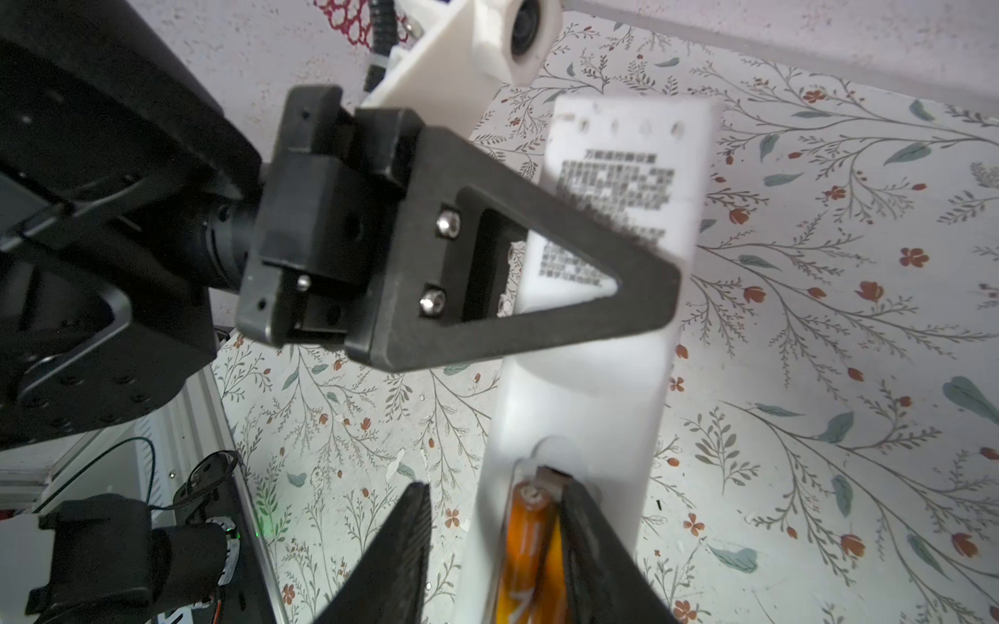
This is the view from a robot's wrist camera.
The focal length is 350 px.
The straight-line distance between the gripper tips and the slim orange cylindrical battery located at x=532, y=508 is 1.1 cm.
